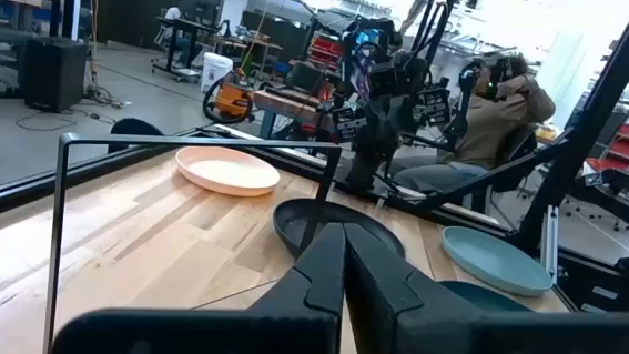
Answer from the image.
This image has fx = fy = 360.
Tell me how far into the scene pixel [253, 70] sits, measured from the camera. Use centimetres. 504.3 cm.
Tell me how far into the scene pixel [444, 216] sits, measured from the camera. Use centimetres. 76.9 cm.
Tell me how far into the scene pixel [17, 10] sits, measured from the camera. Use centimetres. 339.8 cm.
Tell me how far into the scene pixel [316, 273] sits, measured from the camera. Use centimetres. 7.1 cm.
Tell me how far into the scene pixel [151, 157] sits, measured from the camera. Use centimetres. 64.3 cm.
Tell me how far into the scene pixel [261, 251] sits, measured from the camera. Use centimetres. 46.4 cm.
